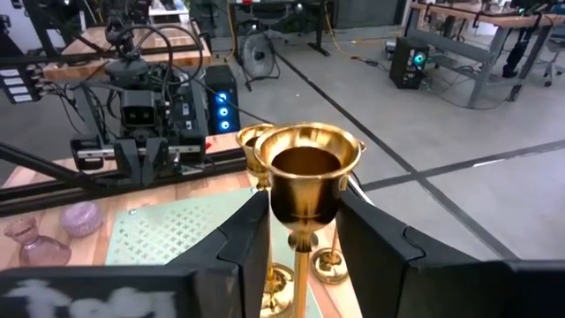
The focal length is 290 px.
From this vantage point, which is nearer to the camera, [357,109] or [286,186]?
[286,186]

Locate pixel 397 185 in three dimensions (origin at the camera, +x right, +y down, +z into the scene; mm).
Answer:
(793, 183, 1955)

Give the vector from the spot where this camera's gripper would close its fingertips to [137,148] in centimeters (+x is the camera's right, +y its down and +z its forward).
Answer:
(-22.1, -3.2, 30.9)

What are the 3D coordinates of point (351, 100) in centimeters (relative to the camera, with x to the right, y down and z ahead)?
(76.0, -62.4, 310.2)

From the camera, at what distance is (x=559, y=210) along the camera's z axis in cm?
175.4

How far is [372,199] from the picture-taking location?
1841 mm

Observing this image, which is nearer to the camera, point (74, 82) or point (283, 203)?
point (283, 203)

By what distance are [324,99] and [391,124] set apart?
79.1cm

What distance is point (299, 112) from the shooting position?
2872 mm

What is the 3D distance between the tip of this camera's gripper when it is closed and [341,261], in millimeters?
401

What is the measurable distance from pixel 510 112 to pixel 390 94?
1.159 meters

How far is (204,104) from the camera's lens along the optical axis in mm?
1716

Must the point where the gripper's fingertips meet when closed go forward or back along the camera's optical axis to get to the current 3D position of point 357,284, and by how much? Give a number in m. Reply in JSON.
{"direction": "back", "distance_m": 0.024}

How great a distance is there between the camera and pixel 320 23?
4.762 meters

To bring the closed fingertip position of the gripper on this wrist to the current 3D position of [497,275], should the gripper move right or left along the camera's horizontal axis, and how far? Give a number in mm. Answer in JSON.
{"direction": "right", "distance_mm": 18}

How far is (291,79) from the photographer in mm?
3645

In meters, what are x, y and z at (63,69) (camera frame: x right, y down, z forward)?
(-1.010, -0.411, 1.315)

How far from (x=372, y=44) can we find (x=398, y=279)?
544.3cm

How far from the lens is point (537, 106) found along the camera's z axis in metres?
2.951

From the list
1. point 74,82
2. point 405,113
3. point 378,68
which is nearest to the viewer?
point 74,82

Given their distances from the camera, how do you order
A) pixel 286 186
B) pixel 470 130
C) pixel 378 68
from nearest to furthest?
pixel 286 186 → pixel 470 130 → pixel 378 68

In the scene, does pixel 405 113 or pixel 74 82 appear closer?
pixel 74 82

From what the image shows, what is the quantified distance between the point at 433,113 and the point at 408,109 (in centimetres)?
24.2

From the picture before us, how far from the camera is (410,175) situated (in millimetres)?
2043

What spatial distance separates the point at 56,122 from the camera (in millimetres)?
2614

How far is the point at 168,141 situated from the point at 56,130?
272.8 cm

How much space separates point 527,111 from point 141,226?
3.663 metres
